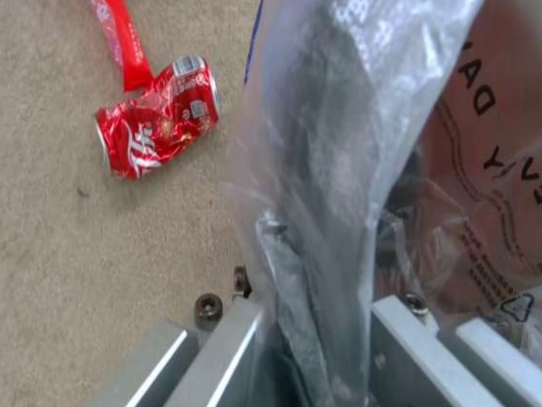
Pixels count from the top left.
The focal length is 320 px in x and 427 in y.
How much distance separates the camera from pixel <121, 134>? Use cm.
31.1 cm from the camera.
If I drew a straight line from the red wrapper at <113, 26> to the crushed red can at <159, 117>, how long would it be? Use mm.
They're about 88 mm apart.
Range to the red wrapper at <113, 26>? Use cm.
Close to 33.0 cm.
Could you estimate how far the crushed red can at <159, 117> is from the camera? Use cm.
I'd estimate 33.2 cm.
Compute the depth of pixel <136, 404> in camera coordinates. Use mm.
Estimated at 66 mm.
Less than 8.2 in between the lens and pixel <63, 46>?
No.
